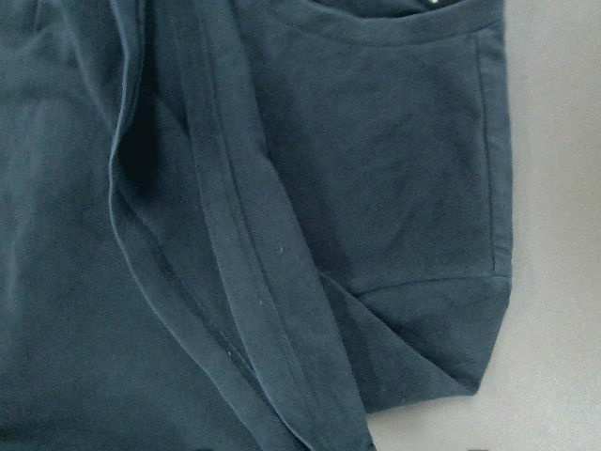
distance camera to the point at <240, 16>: 24.4cm.
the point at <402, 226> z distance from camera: 23.0cm.
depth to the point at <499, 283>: 22.1cm.
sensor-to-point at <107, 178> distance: 25.7cm.
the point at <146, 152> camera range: 25.3cm.
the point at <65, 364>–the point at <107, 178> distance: 11.3cm.
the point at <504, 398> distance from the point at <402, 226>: 10.5cm.
